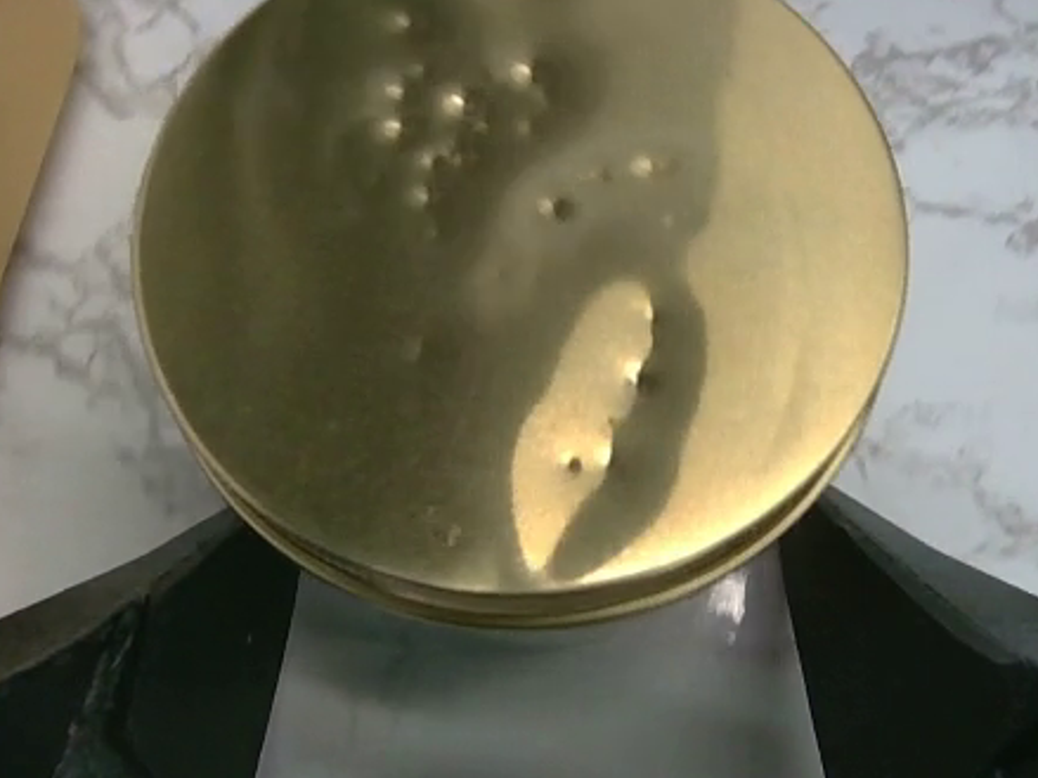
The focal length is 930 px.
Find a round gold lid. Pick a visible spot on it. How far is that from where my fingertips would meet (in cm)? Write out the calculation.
Where the fingertips would meet: at (539, 504), depth ≈ 14.9 cm
Round gold lid: at (521, 268), depth ≈ 9.4 cm
Ahead = object depth − fingertip depth = 9.4 − 14.9 = -5.5 cm
Right of the fingertips ≈ -0.1 cm
Down from the fingertips ≈ -3.1 cm
Distance = √(ahead² + right² + down²) = √((-5.5)² + (-0.1)² + (-3.1)²) = 6.3 cm
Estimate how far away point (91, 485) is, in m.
0.158
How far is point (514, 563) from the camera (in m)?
0.083
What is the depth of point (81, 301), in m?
0.170
